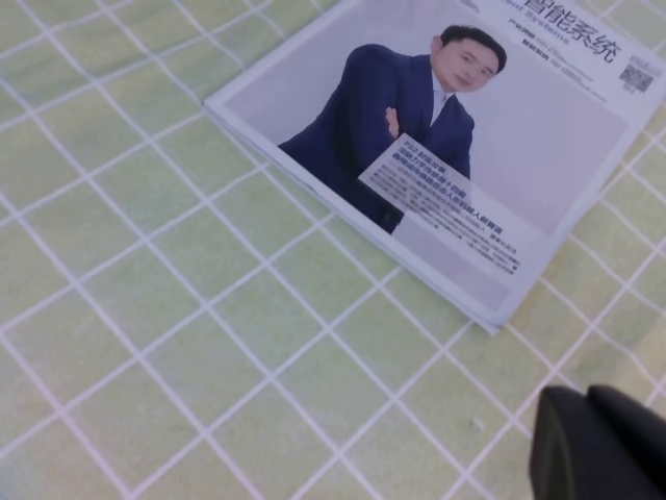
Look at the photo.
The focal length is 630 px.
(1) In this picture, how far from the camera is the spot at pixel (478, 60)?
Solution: about 43.1 centimeters
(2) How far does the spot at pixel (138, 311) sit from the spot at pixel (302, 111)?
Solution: about 15.5 centimeters
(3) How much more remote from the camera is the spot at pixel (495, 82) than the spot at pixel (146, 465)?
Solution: about 15.0 centimeters
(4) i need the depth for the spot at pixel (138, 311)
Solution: about 30.3 centimeters
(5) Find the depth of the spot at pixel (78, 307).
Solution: about 29.8 centimeters
